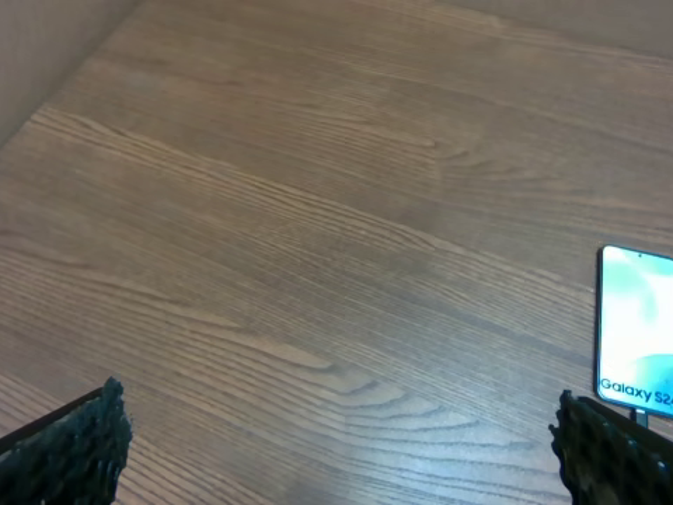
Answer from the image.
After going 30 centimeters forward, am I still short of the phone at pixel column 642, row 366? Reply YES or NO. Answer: NO
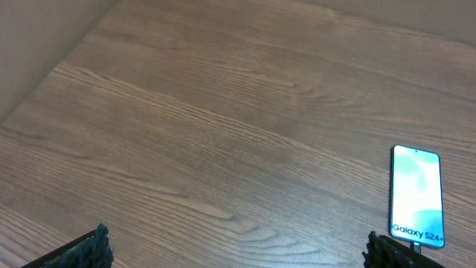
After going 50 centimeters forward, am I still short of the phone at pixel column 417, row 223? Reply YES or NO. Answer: NO
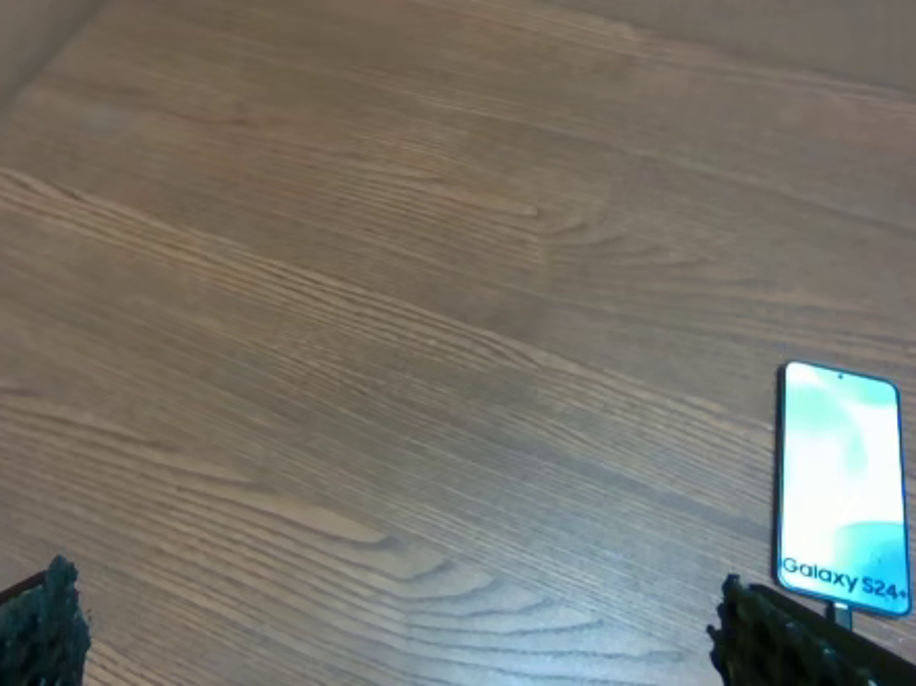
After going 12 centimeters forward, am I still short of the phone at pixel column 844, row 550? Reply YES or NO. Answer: YES
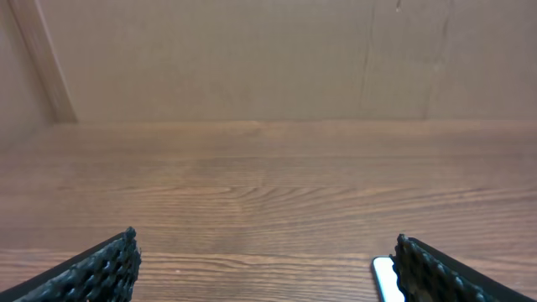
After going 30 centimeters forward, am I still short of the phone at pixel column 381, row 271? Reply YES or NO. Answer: NO
